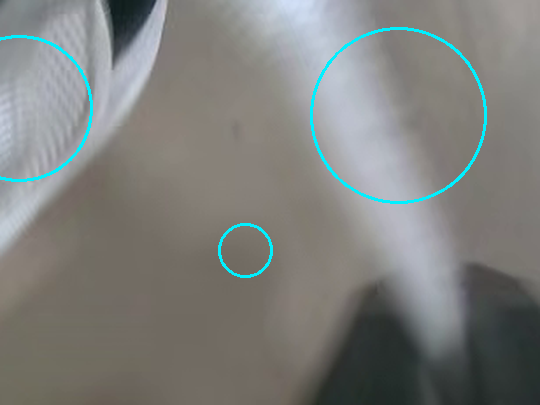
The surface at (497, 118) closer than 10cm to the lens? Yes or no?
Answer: no
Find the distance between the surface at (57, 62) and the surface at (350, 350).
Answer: about 5.9cm
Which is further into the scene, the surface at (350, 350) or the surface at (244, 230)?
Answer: the surface at (244, 230)
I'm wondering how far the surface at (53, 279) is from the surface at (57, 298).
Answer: about 0.3cm
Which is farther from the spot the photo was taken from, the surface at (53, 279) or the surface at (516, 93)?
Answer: the surface at (516, 93)
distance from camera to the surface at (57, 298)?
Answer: about 10.5cm
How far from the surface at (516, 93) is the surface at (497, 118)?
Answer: about 1.8cm
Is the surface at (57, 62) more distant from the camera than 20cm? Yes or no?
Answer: no
